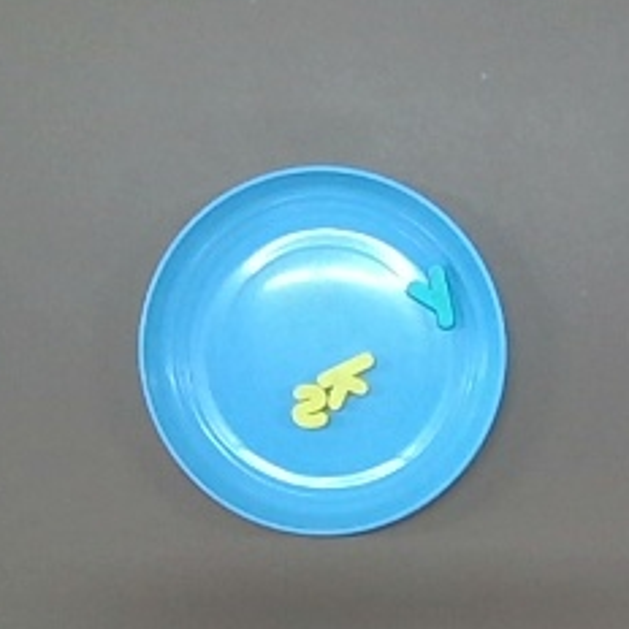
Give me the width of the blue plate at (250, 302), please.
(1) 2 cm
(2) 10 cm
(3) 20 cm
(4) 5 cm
(3)

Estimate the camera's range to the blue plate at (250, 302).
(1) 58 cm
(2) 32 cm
(1)

